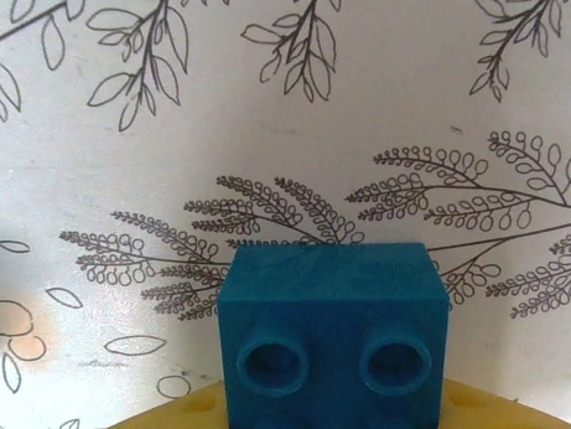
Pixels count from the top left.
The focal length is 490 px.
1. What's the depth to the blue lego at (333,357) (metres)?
approximately 0.068 m
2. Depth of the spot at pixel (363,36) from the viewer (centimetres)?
approximately 7.1 cm
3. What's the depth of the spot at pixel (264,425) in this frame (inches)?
approximately 2.8 in
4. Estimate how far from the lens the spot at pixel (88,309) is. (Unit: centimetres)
approximately 8.9 cm
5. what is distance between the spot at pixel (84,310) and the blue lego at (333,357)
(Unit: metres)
approximately 0.048 m
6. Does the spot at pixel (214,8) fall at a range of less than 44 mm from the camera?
no
